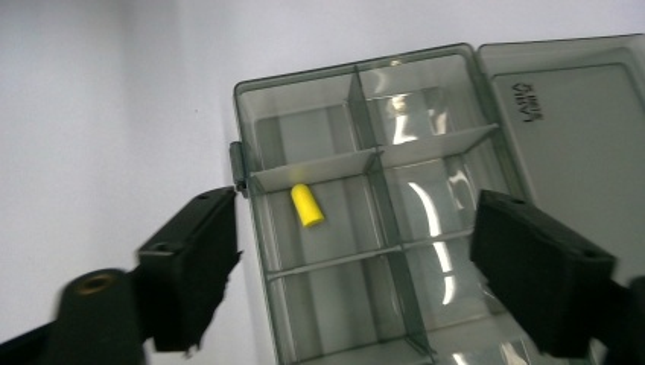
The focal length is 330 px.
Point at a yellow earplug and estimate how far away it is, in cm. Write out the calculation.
Location: (309, 213)
Edges: (295, 185), (314, 223)
Apparent size = √((314 − 295)² + (223 − 185)²) = 42 px
Real size ≈ 2.4 cm
Distance = focal length × real size ÷ apparent size = 330 × 2.4 ÷ 42 = 18.9 cm
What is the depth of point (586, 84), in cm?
21.0
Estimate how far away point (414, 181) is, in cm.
20.0
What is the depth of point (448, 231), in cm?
19.3
